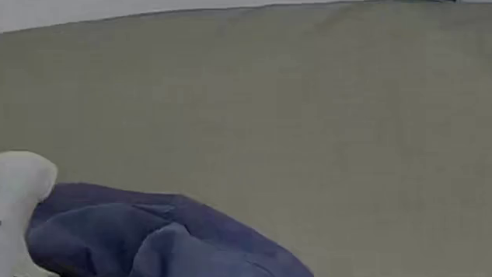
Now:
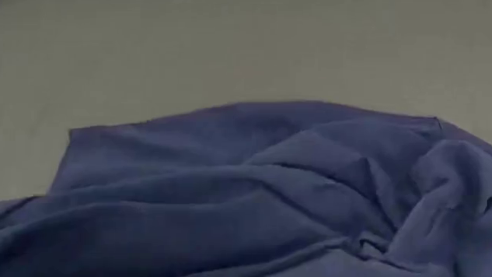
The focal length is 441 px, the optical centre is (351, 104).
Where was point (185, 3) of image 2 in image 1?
[16, 76]
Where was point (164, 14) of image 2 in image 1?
out of view
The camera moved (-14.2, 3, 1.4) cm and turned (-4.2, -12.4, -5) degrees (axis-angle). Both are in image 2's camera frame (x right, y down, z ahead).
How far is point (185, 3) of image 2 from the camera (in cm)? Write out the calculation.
Same point in image 1: (16, 76)
Lens distortion: too large to triangulate
Depth ~ 72.0 cm
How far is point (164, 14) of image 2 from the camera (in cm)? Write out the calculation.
Same point in image 1: out of view, so can't triangulate
Depth ~ 68.1 cm
